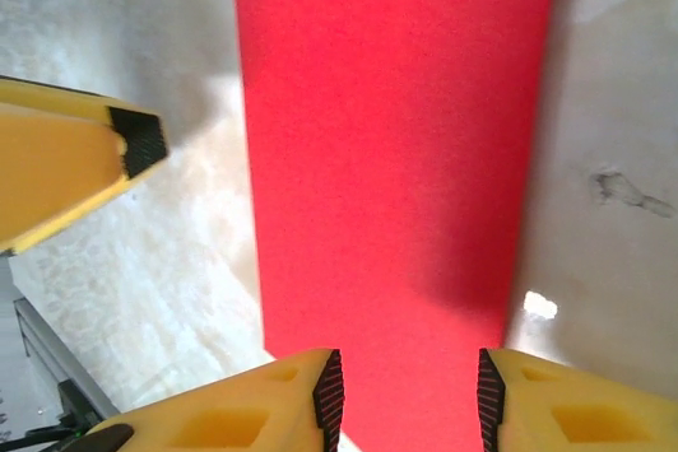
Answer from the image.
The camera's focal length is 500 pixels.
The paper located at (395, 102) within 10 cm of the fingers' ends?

yes

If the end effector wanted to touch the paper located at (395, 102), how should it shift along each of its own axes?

left: 0.3 cm, up: 4.0 cm, forward: 4.1 cm

